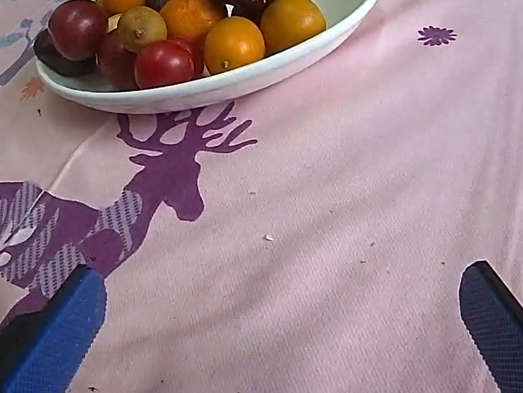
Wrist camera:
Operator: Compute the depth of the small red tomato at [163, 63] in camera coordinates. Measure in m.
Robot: 0.215 m
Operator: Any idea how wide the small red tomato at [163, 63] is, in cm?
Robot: 3.1 cm
